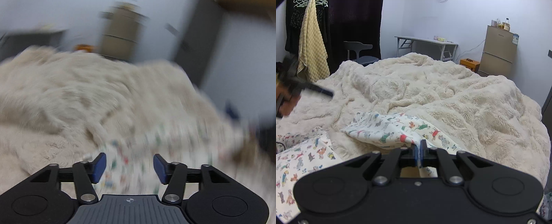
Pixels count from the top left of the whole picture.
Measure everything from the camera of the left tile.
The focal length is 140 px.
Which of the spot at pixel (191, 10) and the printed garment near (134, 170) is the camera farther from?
the spot at pixel (191, 10)
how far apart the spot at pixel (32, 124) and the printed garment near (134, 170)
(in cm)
about 30.8 cm
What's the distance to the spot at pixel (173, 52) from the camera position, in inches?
about 82.0 in
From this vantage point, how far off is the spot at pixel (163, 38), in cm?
about 191.8 cm
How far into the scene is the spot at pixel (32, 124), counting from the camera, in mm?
about 316 mm
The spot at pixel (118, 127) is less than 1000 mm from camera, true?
yes
